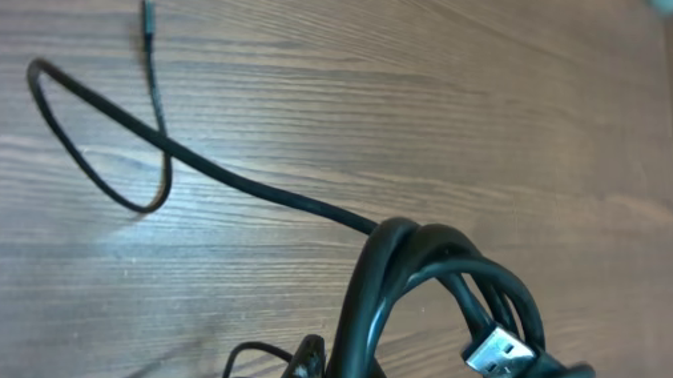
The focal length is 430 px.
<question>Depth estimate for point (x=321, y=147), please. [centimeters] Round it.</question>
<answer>Around 42 cm.</answer>
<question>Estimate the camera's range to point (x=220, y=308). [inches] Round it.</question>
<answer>Somewhere near 14 in.</answer>
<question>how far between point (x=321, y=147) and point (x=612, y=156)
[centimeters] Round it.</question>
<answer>The distance is about 52 cm.</answer>
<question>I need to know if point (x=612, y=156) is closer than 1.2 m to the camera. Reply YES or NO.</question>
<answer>YES.</answer>
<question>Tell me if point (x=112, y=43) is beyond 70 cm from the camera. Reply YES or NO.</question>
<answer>NO.</answer>
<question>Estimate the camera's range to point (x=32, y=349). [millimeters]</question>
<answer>Roughly 287 mm from the viewpoint.</answer>
